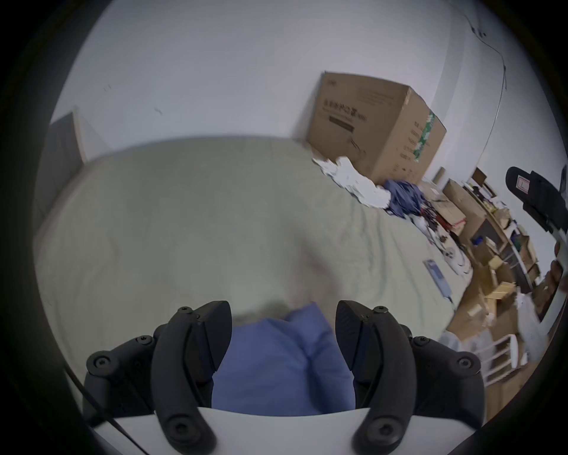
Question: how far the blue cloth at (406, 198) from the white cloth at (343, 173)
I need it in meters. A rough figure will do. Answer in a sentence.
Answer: Going straight from the blue cloth at (406, 198) to the white cloth at (343, 173) covers 0.31 m.

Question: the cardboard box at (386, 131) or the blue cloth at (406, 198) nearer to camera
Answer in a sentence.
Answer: Of the cardboard box at (386, 131) and the blue cloth at (406, 198), the shallower in depth is the cardboard box.

